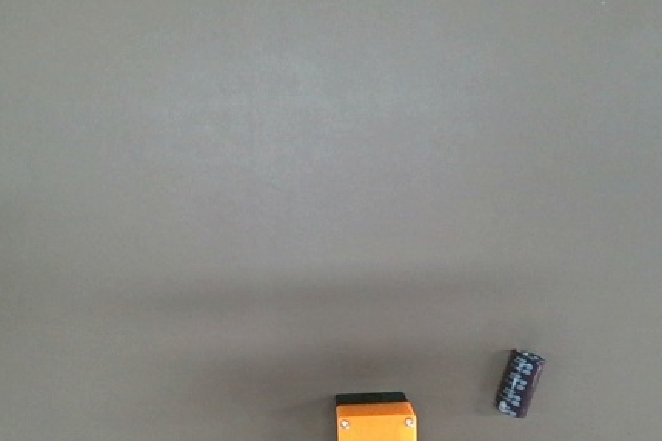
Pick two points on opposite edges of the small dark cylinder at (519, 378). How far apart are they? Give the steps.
Actual span ≈ 6.6 cm
Endpoints: (506, 415), (530, 351)
Apparent span = √((530 − 506)² + (415 − 351)²) = 68 px
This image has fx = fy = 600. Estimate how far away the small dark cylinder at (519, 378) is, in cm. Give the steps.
Depth = focal length × actual span ÷ apparent span = 600 × 6.6 ÷ 68 = 58.2 cm
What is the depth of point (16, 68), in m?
0.55
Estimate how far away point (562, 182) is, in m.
0.57
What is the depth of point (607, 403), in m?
0.60
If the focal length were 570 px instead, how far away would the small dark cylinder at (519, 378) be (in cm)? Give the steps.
Depth = focal length × actual span ÷ apparent span = 570 × 6.6 ÷ 68 = 55.3 cm
